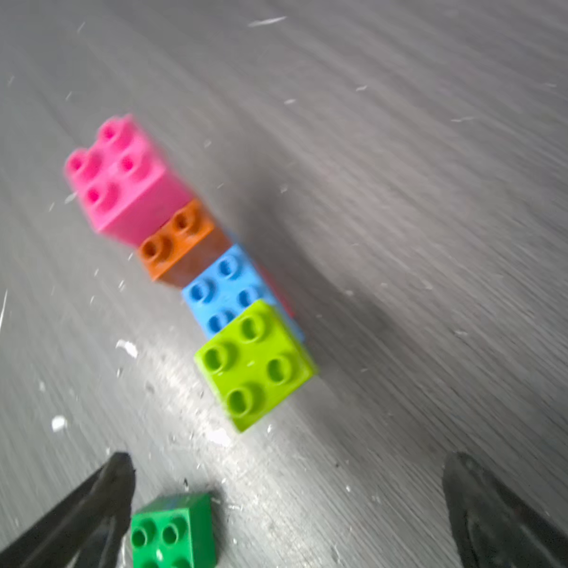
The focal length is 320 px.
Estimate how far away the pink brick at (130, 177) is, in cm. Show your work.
Real size ≈ 3.3 cm
Edge pixels: (86, 214), (160, 153)
Size in the image = √((160 - 86)² + (214 - 153)²) = 96 px
Depth = focal length · real size / size in the image = 320 · 3.3 / 96 = 11.0 cm
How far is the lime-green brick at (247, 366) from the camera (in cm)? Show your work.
Real size ≈ 3.1 cm
Edge pixels: (216, 392), (291, 332)
Size in the image = √((291 - 216)² + (392 - 332)²) = 96 px
Depth = focal length · real size / size in the image = 320 · 3.1 / 96 = 10.3 cm
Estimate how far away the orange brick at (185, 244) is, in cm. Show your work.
Real size ≈ 3.3 cm
Edge pixels: (150, 275), (214, 220)
Size in the image = √((214 - 150)² + (275 - 220)²) = 84 px
Depth = focal length · real size / size in the image = 320 · 3.3 / 84 = 12.6 cm
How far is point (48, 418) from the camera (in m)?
0.196
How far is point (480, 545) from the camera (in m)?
0.076
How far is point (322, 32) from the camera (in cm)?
19.9
